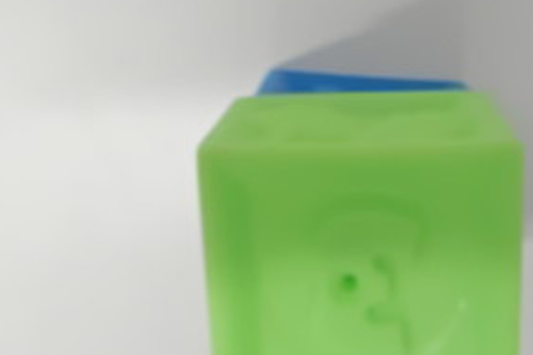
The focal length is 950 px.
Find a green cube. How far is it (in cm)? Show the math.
Pixel: (363, 220)
Edges: (206, 266), (518, 261)
Span in the image = √((518 - 206)² + (266 - 261)²) = 312 px
Real span ≈ 5.4 cm
Distance = focal length × real span / span in the image = 950 × 5.4 / 312 = 16.4 cm
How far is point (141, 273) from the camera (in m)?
0.276
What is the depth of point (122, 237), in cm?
27.4
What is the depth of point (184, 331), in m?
0.281
